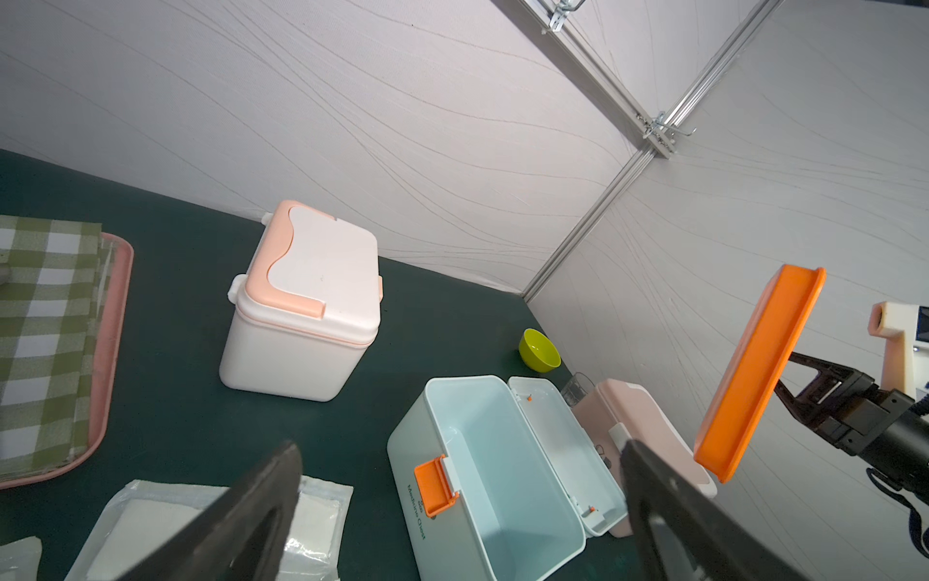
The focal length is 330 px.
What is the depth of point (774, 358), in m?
0.309
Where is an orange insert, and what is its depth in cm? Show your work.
Pixel: (791, 291)
Edge pixels: (708, 468), (803, 268)
Span in the image = sqrt((803 - 708)**2 + (468 - 268)**2) = 221 px
Physical span ~ 20.8 cm
Depth = focal length * physical span / span in the image = 330 * 20.8 / 221 = 31.1 cm
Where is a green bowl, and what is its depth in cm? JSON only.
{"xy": [540, 356], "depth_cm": 82.9}
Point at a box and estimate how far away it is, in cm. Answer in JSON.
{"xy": [307, 295], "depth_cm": 35.6}
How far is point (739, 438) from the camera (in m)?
0.314
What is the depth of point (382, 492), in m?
0.408
